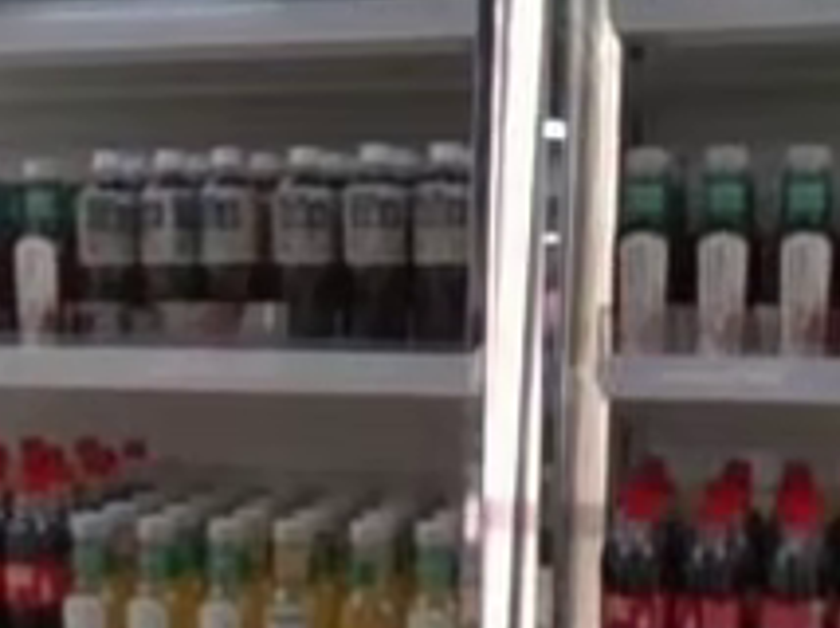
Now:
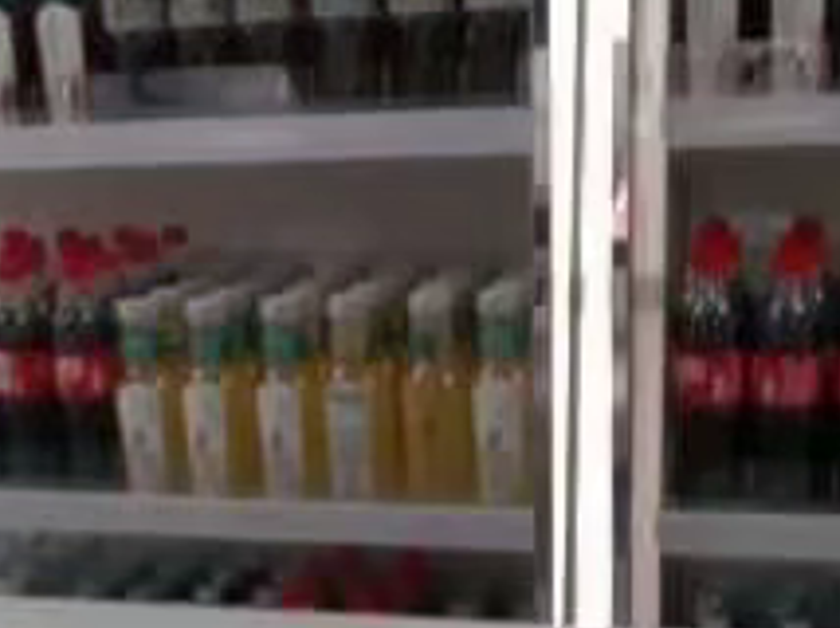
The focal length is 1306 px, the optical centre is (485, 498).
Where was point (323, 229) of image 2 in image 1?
[274, 456]
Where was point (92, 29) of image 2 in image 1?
[67, 260]
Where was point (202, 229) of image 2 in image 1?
[159, 450]
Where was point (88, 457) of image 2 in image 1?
out of view
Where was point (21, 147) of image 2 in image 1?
out of view
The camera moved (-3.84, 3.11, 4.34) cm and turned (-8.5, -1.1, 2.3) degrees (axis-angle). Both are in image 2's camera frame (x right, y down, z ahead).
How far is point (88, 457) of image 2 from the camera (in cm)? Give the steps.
In image 1: out of view, so can't triangulate
Depth by eye ~ 132.2 cm
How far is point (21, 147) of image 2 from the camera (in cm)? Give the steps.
In image 1: out of view, so can't triangulate
Depth by eye ~ 127.2 cm
